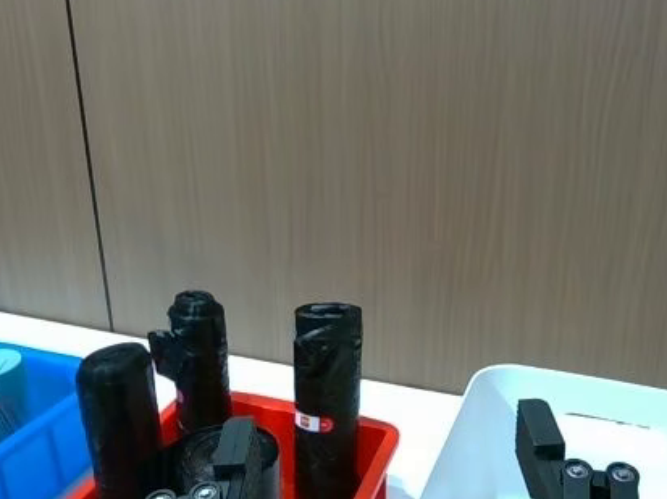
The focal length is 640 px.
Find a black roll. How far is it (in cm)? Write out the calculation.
Location: (328, 344)
Endpoints: (296, 421), (357, 421)
Apparent size = 357 - 296 = 61 px
True size ≈ 4.1 cm
Depth = focal length · true size / apparent size = 640 · 4.1 / 61 = 43.0 cm
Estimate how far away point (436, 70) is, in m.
0.543
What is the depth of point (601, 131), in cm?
51.5
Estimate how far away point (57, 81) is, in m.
0.666
